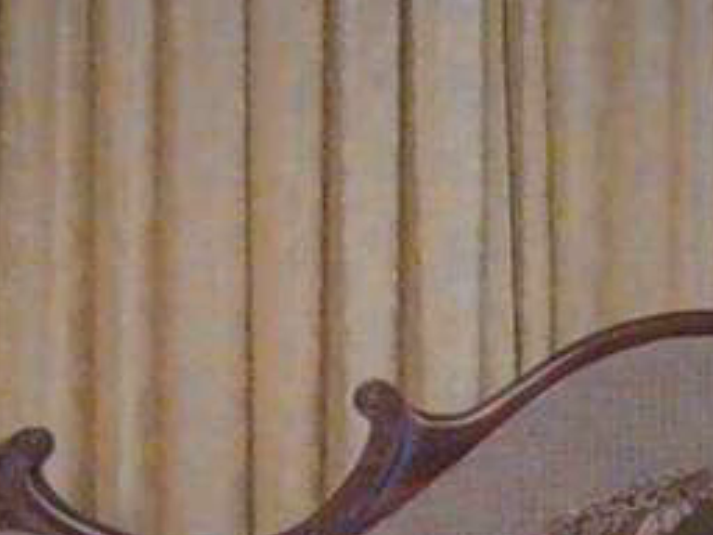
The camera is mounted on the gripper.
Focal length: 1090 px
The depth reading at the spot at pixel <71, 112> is 234cm.
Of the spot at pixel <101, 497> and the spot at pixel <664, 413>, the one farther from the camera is the spot at pixel <101, 497>.
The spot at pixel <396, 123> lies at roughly 224cm from the camera.
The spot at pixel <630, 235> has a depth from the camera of 224cm.
